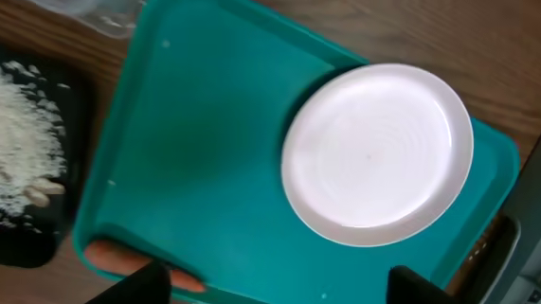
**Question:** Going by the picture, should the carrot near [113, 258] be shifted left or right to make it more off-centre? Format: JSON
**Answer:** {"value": "left"}

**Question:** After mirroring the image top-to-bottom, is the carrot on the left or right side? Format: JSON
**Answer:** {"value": "left"}

